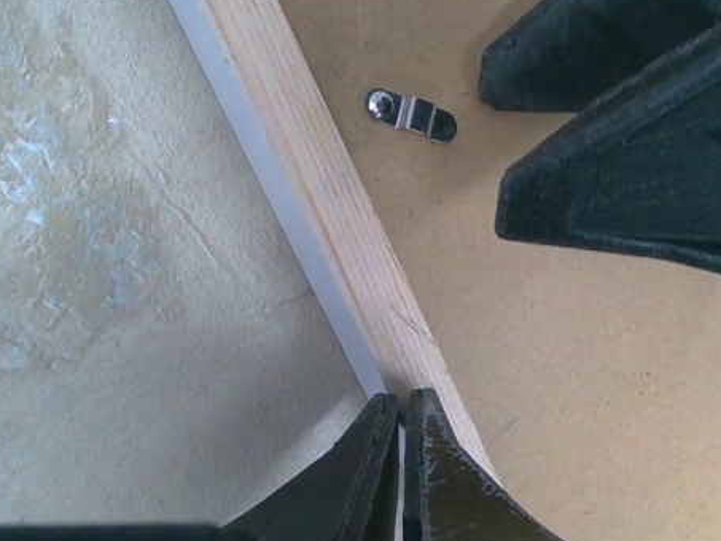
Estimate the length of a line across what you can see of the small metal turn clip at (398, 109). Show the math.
Real size ≈ 2.2 cm
Opposite edges: (366, 99), (455, 129)
Size in the image = √((455 - 366)² + (129 - 99)²) = 94 px
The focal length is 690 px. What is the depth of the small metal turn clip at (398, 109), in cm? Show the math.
Distance = focal length · real size / size in the image = 690 · 2.2 / 94 = 16.1 cm
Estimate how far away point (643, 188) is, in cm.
10.6
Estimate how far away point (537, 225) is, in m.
0.11
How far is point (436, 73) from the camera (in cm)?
16.0
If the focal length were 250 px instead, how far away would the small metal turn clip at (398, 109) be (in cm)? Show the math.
Distance = focal length · real size / size in the image = 250 · 2.2 / 94 = 5.9 cm
